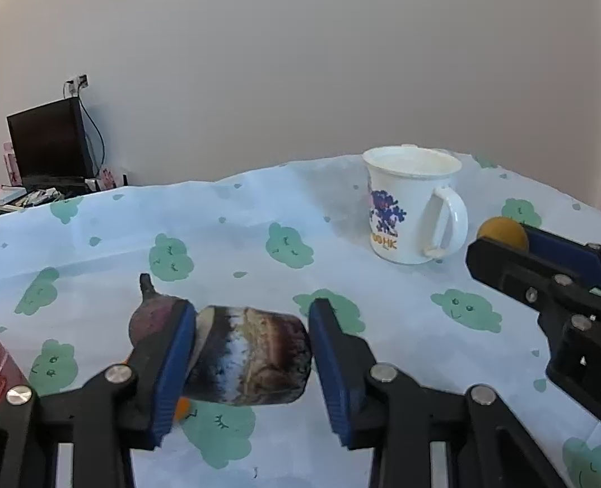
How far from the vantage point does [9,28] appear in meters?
1.288

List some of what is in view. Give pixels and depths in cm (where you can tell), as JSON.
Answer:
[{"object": "stem", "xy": [155, 315]}, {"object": "table", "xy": [126, 242], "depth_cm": 32.5}]

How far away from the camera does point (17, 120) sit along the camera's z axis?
141.8cm

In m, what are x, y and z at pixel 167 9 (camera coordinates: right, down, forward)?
(-0.527, -0.986, 1.111)

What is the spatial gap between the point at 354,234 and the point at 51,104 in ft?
5.790

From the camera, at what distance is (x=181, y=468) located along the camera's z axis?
0.145m

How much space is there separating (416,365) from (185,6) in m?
1.469

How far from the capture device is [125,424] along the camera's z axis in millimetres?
61

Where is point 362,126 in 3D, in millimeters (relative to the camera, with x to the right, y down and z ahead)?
(234, -419, 1179)

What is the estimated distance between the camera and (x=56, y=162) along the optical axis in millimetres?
1477

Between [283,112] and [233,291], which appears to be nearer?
[233,291]

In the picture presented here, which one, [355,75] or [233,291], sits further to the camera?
[355,75]

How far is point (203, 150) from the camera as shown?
138.1cm

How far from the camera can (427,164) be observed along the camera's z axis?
0.312 metres

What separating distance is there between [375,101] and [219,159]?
68.2 cm

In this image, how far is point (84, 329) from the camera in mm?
233

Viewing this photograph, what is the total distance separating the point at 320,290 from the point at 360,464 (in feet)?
0.522

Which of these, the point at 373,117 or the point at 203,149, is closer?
the point at 373,117
